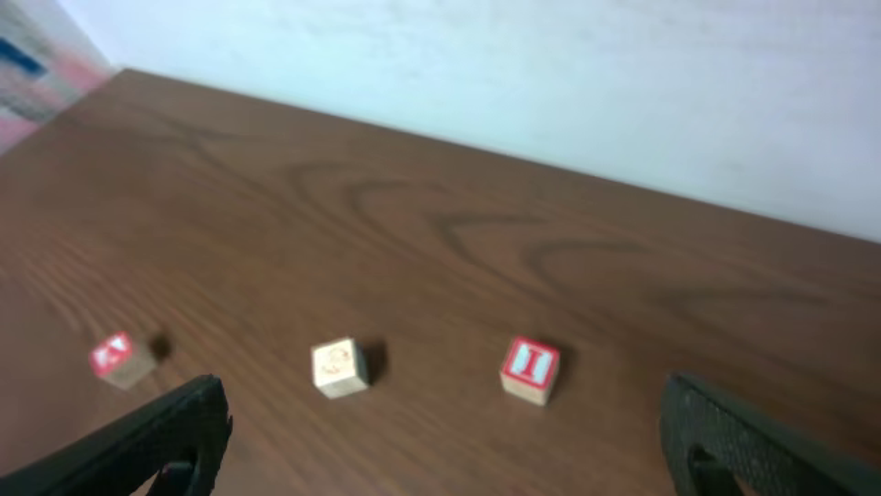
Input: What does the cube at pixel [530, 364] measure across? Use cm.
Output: It measures about 3.2 cm.
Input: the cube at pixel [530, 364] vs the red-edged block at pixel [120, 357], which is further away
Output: The red-edged block sits farther back.
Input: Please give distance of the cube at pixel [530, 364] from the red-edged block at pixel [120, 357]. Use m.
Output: Approximately 0.323 m.
